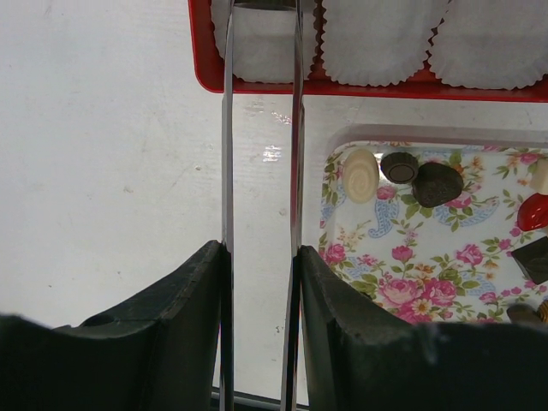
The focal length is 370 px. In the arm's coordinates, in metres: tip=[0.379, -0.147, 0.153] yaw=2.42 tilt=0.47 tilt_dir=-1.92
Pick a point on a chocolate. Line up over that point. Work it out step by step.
Chocolate: pixel (537, 257)
Where the gripper would land: (304, 151)
Gap right in the image ≈ 0.170 m
Gap up in the image ≈ -0.061 m
Image right, in the arm's axes = (cos(yaw), sin(yaw)) = (cos(2.42), sin(2.42)) = (-0.751, 0.661)
Image up, in the arm's axes = (-sin(yaw), cos(yaw)) = (-0.661, -0.751)
Move = gap right × image right + gap up × image up = 0.170 × (-0.751, 0.661) + (-0.061) × (-0.661, -0.751) = (-0.087, 0.158) m
Goal = tip + move = (0.379, -0.147) + (-0.087, 0.158) = (0.292, 0.011) m
Distance to move = √((-0.087)² + 0.158²) = 0.180 m
Already lined up (within 0.02 m)? 0.180 ≥ 0.02, so no
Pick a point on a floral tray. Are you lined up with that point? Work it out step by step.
Floral tray: pixel (421, 257)
Where the gripper would land: (304, 151)
Gap right in the image ≈ 0.096 m
Gap up in the image ≈ -0.079 m
Image right, in the arm's axes = (cos(yaw), sin(yaw)) = (cos(2.42), sin(2.42)) = (-0.751, 0.661)
Image up, in the arm's axes = (-sin(yaw), cos(yaw)) = (-0.661, -0.751)
Move = gap right × image right + gap up × image up = 0.096 × (-0.751, 0.661) + (-0.079) × (-0.661, -0.751) = (-0.020, 0.123) m
Goal = tip + move = (0.379, -0.147) + (-0.020, 0.123) = (0.359, -0.024) m
Distance to move = √((-0.020)² + 0.123²) = 0.125 m
Lined up (within 0.02 m)? 0.125 ≥ 0.02, so no
